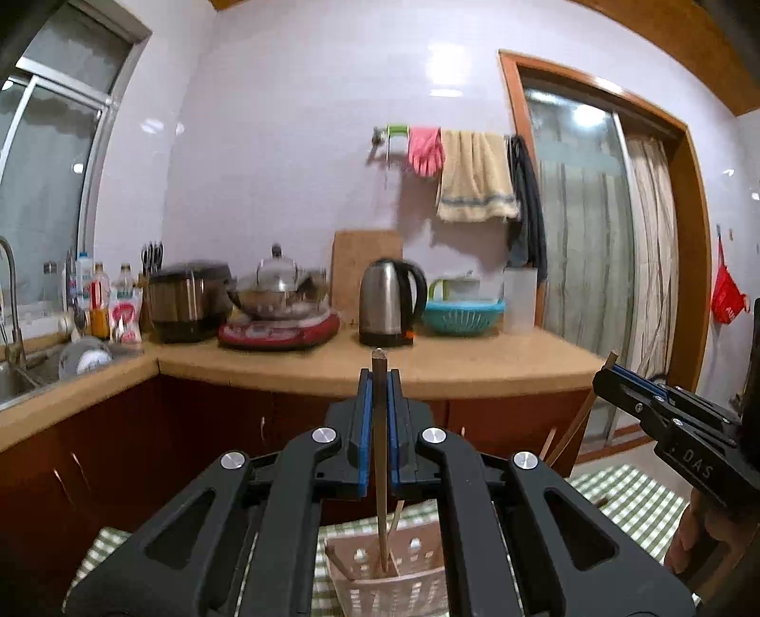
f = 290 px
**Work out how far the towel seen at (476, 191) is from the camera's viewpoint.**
Roughly 0.953 metres

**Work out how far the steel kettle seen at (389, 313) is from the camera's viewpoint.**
Roughly 0.747 metres

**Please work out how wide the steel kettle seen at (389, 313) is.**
Roughly 0.176 metres

